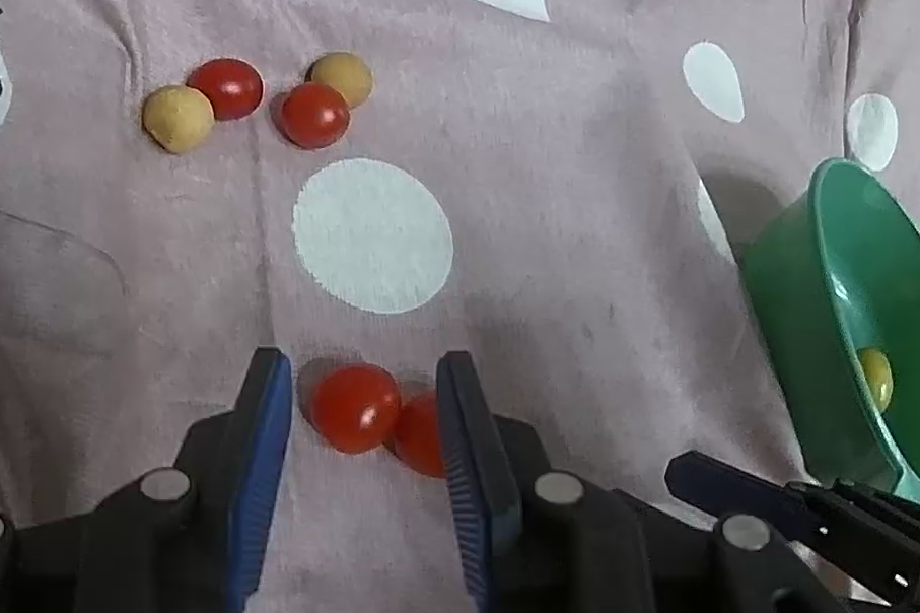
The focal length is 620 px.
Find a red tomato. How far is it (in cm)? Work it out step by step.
Pixel: (358, 399)
Edge pixels: (326, 438), (390, 375)
Size in the image = sqrt((390 - 326)^2 + (438 - 375)^2) = 90 px
Physical size ≈ 2.9 cm
Depth = focal length * physical size / size in the image = 620 * 2.9 / 90 = 20.0 cm
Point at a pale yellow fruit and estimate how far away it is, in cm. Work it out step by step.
Pixel: (178, 115)
Edge pixels: (154, 140), (202, 93)
Size in the image = sqrt((202 - 154)^2 + (140 - 93)^2) = 67 px
Physical size ≈ 2.6 cm
Depth = focal length * physical size / size in the image = 620 * 2.6 / 67 = 24.1 cm
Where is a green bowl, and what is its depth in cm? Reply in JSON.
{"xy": [826, 279], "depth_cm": 21.6}
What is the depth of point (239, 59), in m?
0.260
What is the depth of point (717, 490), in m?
0.171
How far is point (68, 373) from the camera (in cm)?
15.3
